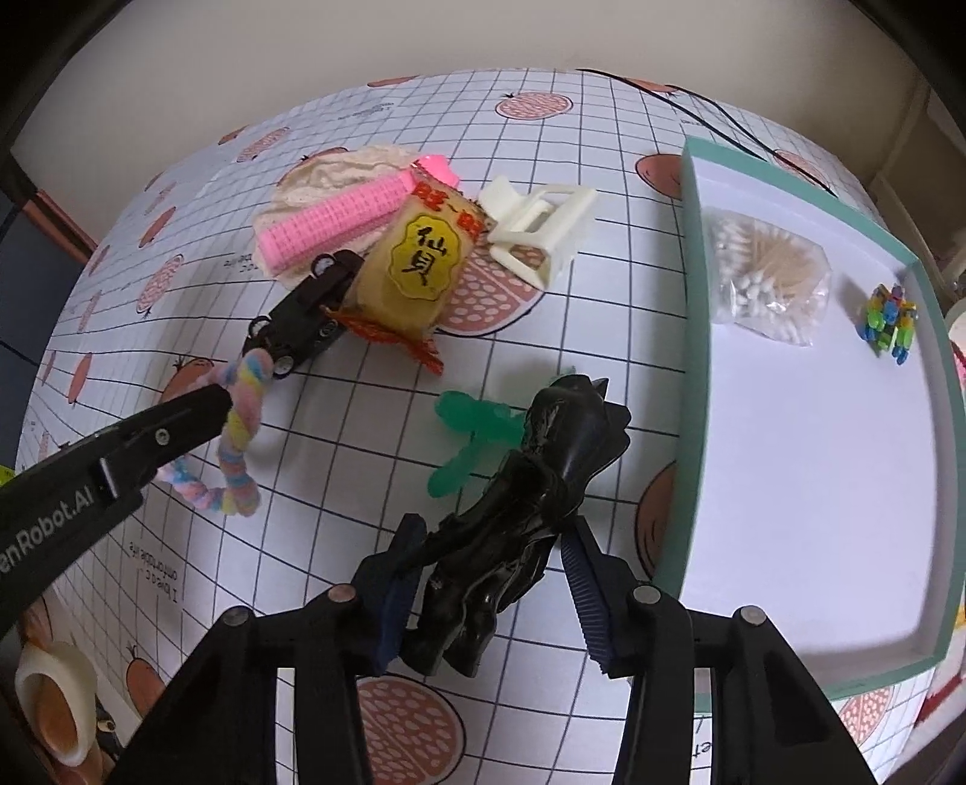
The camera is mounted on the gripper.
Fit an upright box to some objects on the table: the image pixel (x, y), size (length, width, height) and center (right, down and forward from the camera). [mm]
- white plastic stand: [554, 220]; [52, 51, 31]; [23, -78, 164] mm

